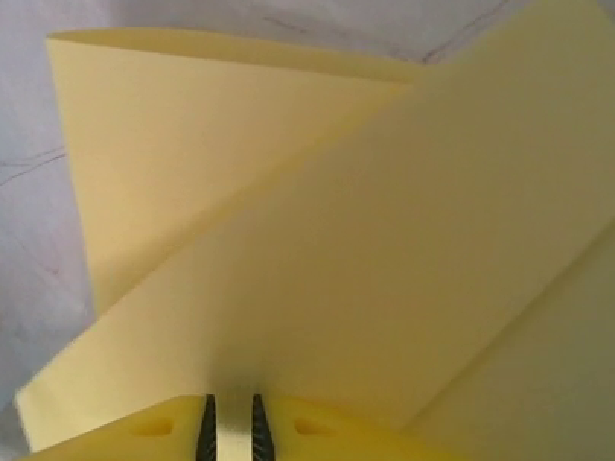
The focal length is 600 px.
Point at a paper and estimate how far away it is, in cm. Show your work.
Position in the image: (364, 277)
Endpoints: (283, 173), (444, 388)
Span in pixels = √((444 - 283)² + (388 - 173)²) = 269 px
Real span ≈ 3.4 cm
Distance from the camera = focal length × real span / span in pixels = 600 × 3.4 / 269 = 7.6 cm
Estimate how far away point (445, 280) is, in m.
0.070
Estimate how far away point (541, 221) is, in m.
0.062
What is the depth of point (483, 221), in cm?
6.5
